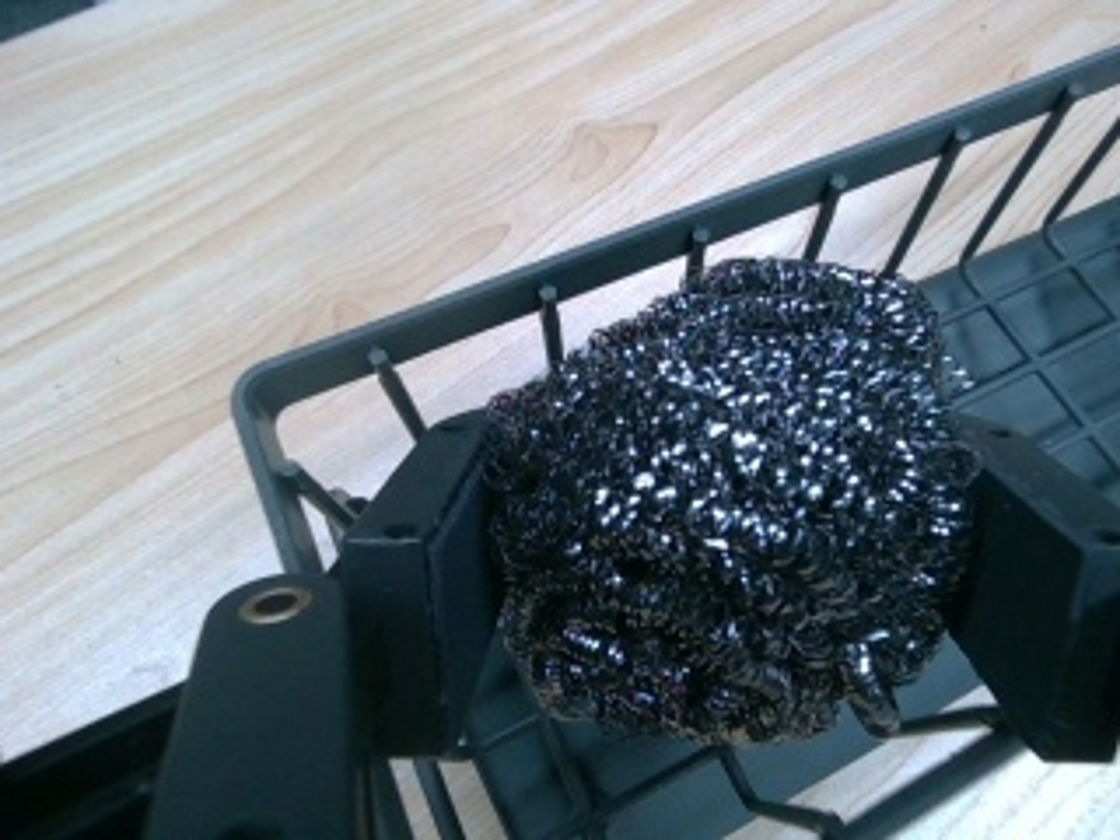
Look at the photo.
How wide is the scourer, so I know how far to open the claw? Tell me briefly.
Looks like 5.1 cm.

